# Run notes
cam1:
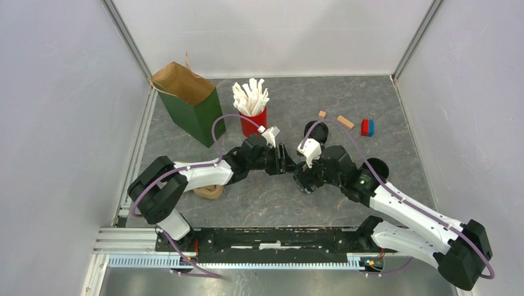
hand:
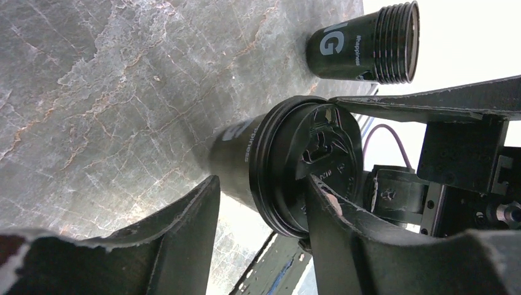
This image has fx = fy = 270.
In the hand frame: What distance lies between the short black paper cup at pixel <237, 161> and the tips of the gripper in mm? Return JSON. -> {"value_mm": 24}
